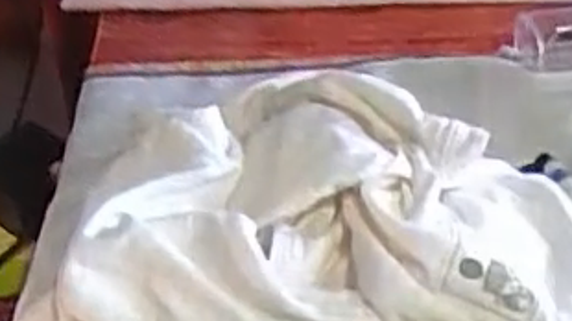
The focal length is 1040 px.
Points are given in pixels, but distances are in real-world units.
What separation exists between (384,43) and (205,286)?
31.3 cm

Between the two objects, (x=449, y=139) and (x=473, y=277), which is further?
(x=449, y=139)

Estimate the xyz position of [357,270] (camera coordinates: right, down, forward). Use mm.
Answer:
(27, 41, 390)

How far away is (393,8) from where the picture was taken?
0.68 metres

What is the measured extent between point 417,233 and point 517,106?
18.0 cm

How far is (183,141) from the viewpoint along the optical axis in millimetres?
436

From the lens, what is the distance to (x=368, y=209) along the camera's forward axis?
1.317ft

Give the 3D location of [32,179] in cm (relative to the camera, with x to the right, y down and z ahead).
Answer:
(-23.7, 1.8, 98.8)

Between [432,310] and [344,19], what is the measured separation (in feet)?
1.10

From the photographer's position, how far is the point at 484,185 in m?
0.44

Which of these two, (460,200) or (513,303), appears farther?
(460,200)

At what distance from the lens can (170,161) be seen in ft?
1.44

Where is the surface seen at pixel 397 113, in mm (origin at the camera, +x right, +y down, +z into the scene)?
(47, -20, 438)

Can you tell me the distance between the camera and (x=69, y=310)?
1.267 feet

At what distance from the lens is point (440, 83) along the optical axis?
56.8 centimetres

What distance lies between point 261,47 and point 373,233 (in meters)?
0.28

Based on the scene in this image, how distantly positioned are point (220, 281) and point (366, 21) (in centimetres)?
33.1

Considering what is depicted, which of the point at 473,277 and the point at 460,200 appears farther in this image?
the point at 460,200

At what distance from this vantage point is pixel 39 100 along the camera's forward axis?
2.759 ft

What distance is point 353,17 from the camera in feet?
2.22

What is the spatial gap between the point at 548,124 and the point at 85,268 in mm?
263
